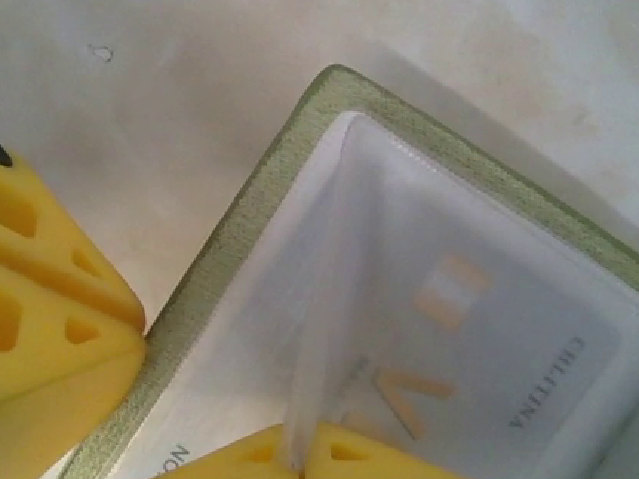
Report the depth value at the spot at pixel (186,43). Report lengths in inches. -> 5.2
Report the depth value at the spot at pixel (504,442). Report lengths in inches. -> 3.9
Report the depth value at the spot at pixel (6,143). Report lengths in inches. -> 5.5
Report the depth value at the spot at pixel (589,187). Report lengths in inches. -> 4.3
